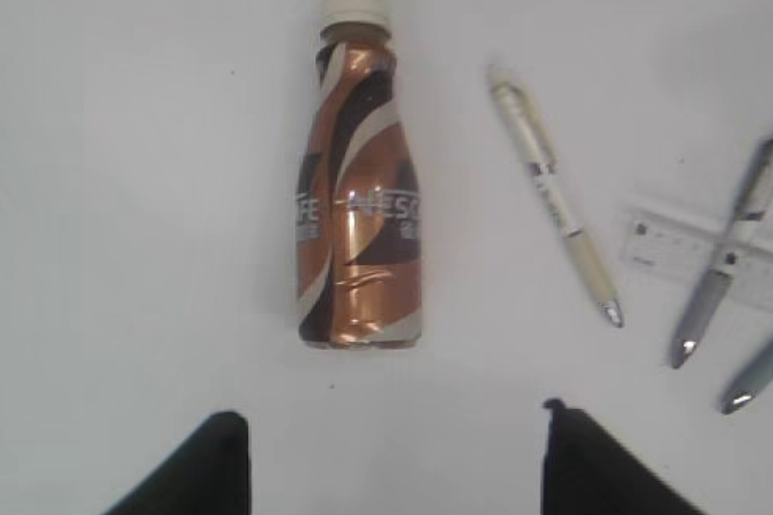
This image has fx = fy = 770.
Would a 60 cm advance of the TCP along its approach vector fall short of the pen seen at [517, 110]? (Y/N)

N.

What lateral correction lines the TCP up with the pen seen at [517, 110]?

6.2 cm right.

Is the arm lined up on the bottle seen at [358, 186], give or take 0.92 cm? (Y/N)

N.

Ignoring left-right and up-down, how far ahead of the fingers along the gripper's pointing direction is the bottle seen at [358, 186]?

Around 21.8 cm.

